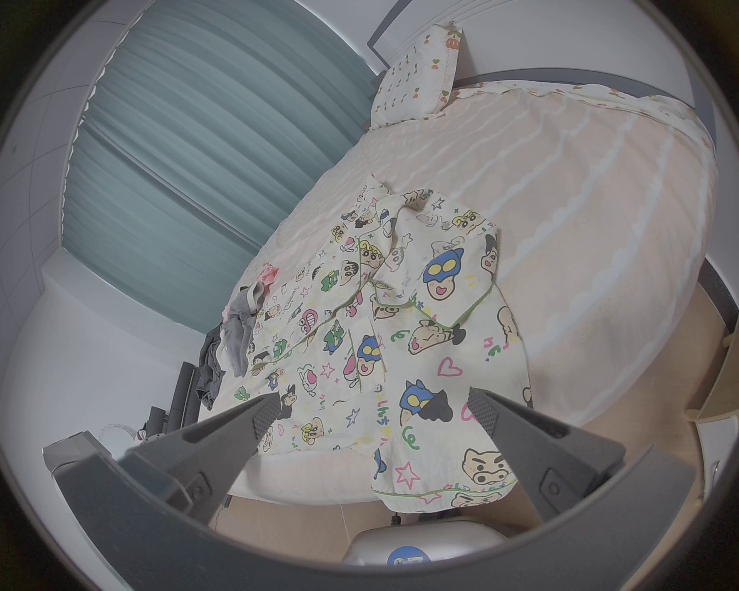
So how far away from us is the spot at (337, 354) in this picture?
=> 27.7 centimeters
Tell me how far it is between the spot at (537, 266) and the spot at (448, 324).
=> 10.2 centimeters
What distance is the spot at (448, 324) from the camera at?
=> 17.6 centimeters
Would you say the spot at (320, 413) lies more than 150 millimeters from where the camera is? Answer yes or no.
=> yes
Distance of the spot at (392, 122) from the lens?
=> 70.8 centimeters
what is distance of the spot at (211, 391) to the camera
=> 63.5 centimeters
